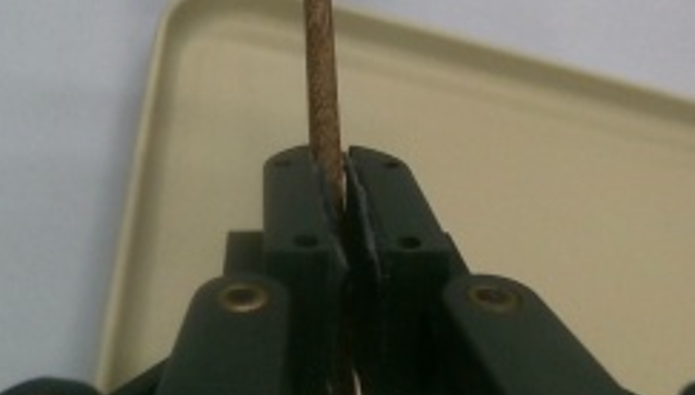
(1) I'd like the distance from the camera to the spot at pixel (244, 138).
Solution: 0.185 meters
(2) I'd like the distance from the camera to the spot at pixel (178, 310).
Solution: 0.149 meters
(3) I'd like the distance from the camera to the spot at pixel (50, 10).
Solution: 0.187 meters
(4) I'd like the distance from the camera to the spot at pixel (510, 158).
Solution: 0.230 meters
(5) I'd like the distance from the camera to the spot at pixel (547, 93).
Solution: 0.260 meters
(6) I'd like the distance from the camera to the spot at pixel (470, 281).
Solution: 0.077 meters
